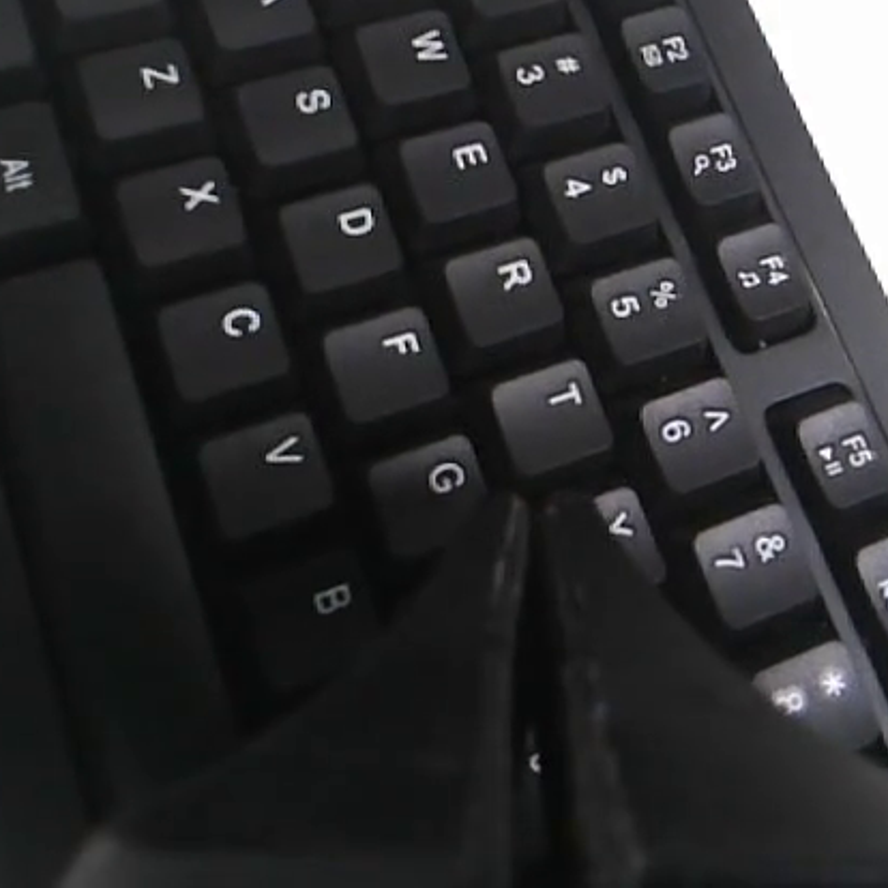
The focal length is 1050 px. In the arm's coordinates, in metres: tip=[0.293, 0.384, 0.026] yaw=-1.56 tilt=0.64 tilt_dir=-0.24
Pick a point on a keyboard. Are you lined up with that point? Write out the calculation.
Keyboard: at (348, 224)
Going straight down, the gripper lands at: (505, 625)
Error right in the image ≈ -0.022 m
Error up in the image ≈ 0.053 m
Image right, in the arm's axes = (cos(yaw), sin(yaw)) = (cos(-1.56), sin(-1.56)) = (0.011, -1.000)
Image up, in the arm's axes = (-sin(yaw), cos(yaw)) = (1.000, 0.011)
Move = error right * image right + error up * image up = -0.022 * (0.011, -1.000) + 0.053 * (1.000, 0.011) = (0.053, 0.023) m
Target = tip + move = (0.293, 0.384) + (0.053, 0.023) = (0.346, 0.407) m
Distance to move = sqrt(0.053^2 + 0.023^2) = 0.058 m
Lined up (within 0.02 m)? 0.058 >= 0.02, so no
